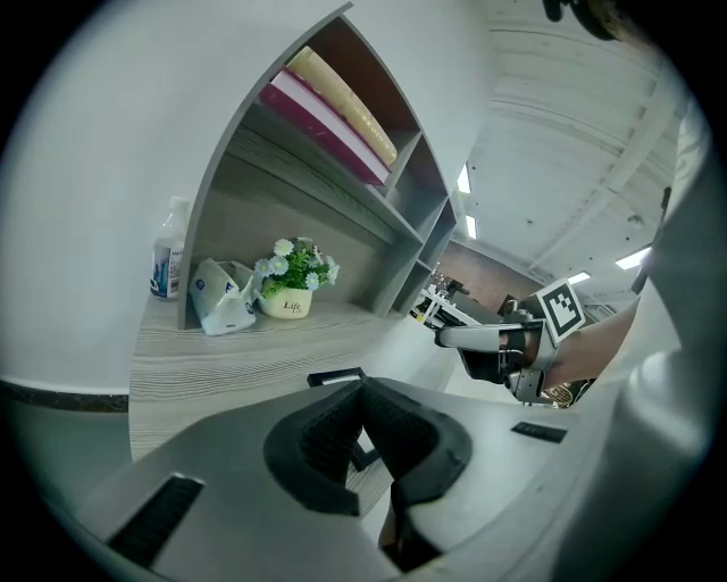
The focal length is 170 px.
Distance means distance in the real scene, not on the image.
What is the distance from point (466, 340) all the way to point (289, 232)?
0.413 metres

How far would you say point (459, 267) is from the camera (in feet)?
15.645

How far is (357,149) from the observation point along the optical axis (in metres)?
0.215

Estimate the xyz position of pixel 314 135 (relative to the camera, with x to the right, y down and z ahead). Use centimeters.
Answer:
(-7.2, -21.8, 18.9)

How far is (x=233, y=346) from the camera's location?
0.228 meters

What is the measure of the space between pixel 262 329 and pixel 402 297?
737 millimetres

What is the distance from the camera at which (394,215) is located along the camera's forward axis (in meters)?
0.423

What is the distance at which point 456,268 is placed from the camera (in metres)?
4.810

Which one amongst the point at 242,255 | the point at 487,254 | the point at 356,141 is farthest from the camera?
the point at 487,254

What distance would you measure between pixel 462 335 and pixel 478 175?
349.7cm

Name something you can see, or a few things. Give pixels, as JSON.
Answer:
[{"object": "small bottle", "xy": [168, 254]}]

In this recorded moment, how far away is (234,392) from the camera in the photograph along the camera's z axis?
0.167 m

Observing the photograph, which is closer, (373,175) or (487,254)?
(373,175)

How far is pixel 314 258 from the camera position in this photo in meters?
0.374

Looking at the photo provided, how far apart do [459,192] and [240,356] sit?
4.064m

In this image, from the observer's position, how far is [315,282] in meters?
0.343

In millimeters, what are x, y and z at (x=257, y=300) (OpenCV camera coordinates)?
(-247, 25, 356)

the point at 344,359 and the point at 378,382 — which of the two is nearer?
the point at 378,382
